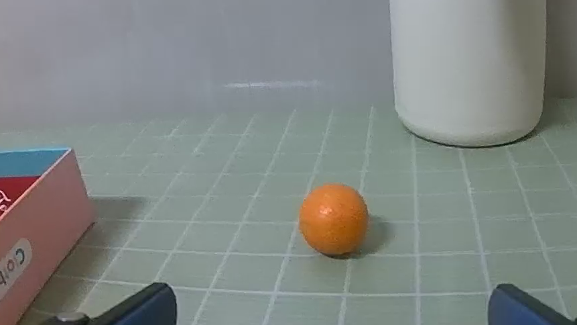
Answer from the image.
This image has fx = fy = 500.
- Tell me how wide the small orange at (332, 219) is. Tell me briefly.
- Best guess: 38 millimeters.
